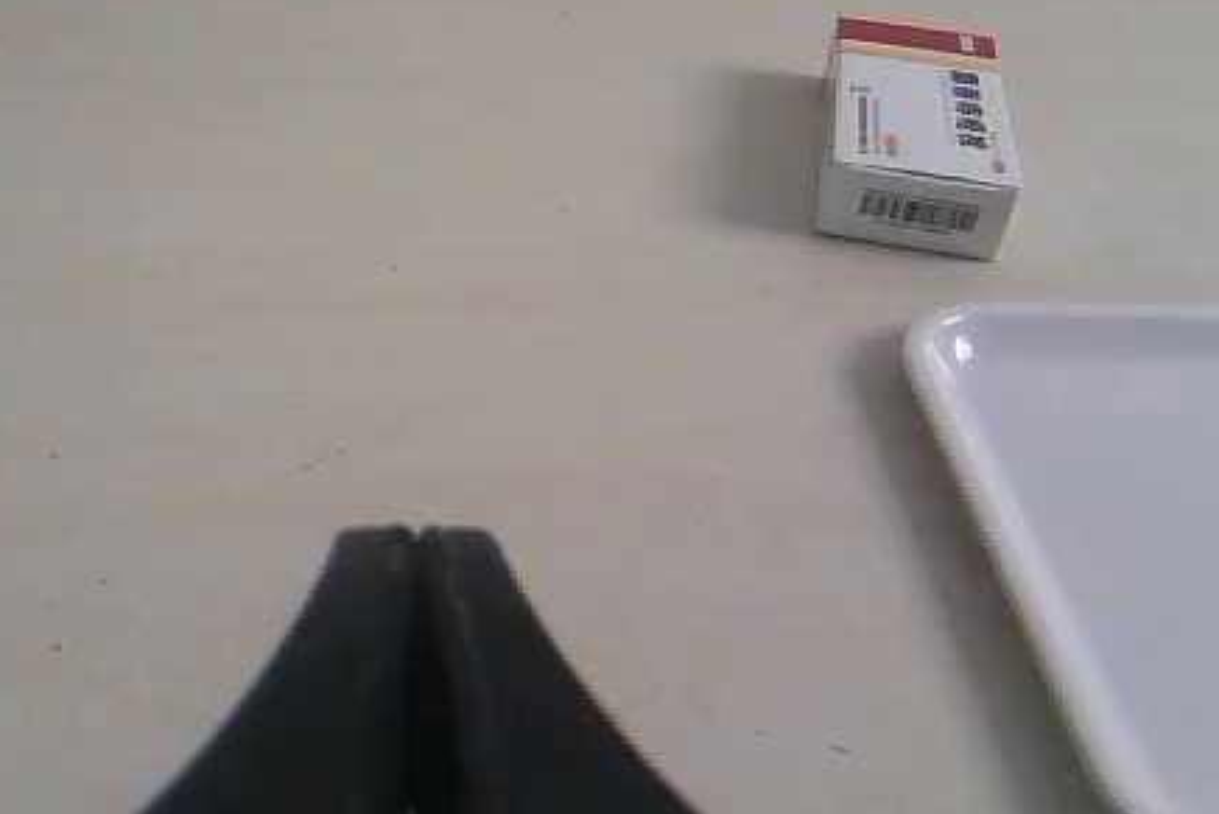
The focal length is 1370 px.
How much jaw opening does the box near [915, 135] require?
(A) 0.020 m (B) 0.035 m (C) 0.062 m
C
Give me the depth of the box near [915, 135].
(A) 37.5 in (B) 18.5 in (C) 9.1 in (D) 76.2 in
B
